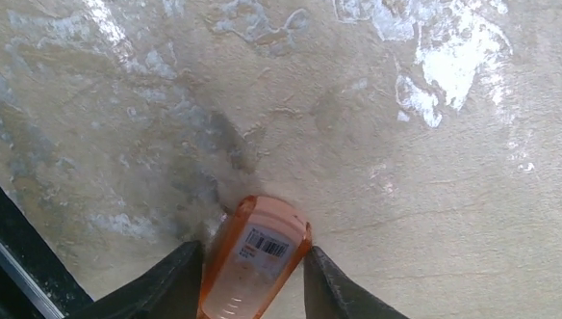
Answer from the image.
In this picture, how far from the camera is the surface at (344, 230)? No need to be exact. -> 149 mm.
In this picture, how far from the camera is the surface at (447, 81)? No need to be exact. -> 130 mm.
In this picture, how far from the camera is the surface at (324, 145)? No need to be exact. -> 136 mm.
